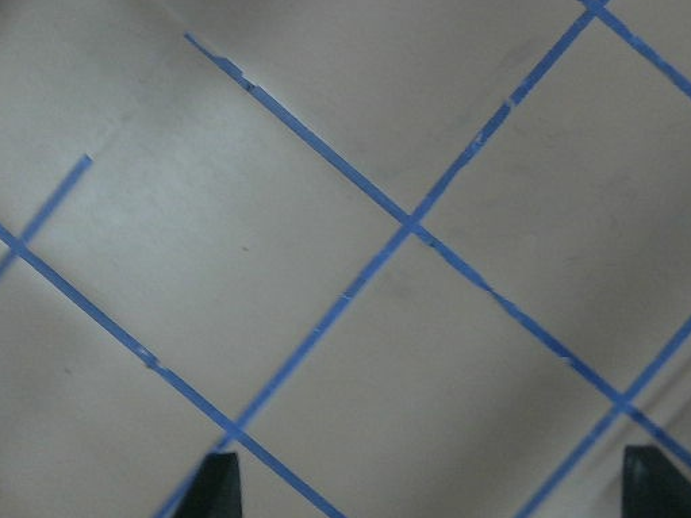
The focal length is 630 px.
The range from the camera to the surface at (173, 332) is 0.561 m.
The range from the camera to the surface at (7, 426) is 0.581 m.
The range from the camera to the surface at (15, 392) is 0.578 m.
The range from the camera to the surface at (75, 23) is 0.544 m.
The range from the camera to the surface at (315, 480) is 0.562 m.
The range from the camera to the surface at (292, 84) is 0.532 m.
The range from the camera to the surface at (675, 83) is 0.505 m.
